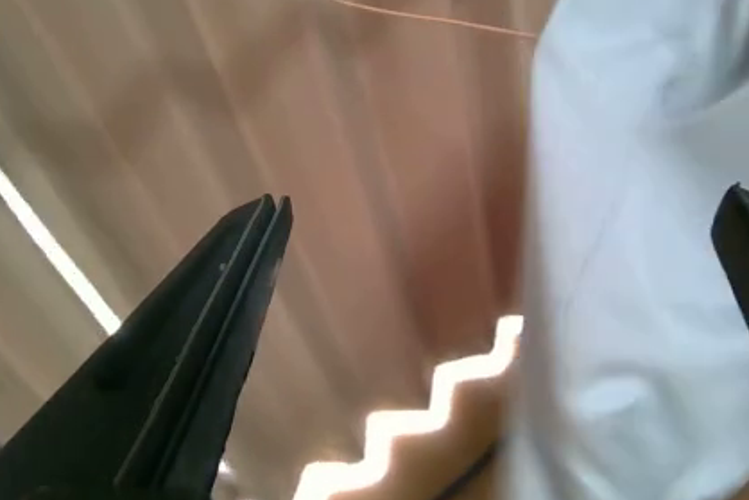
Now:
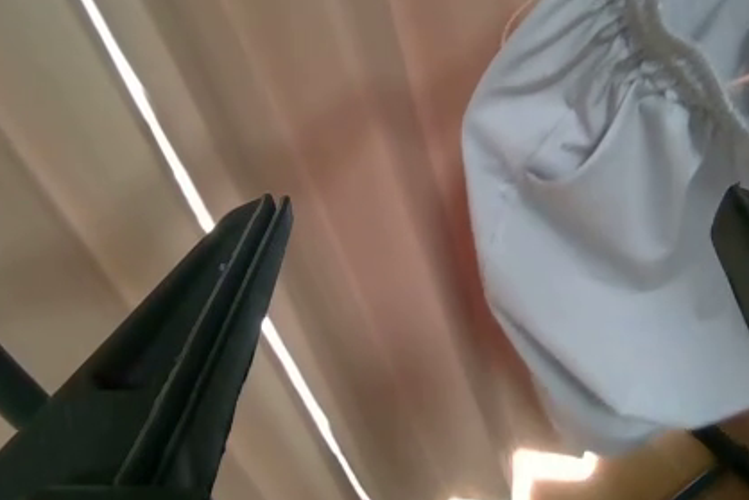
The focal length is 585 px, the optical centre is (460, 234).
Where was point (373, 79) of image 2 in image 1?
[159, 62]
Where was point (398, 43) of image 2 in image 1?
[179, 30]
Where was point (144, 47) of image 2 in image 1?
out of view
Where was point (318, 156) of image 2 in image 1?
[114, 131]
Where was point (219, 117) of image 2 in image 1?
[9, 97]
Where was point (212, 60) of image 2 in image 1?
out of view
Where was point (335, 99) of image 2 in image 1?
[125, 80]
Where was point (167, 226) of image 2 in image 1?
out of view
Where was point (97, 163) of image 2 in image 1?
out of view
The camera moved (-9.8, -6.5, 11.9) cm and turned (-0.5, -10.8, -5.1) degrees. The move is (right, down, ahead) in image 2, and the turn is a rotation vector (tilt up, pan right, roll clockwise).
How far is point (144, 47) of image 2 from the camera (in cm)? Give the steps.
Match in image 1: out of view, so can't triangulate
Depth ≈ 41.9 cm
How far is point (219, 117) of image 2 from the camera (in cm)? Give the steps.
Match in image 1: (9, 97)
Lens distortion: too large to triangulate
Depth ≈ 46.8 cm
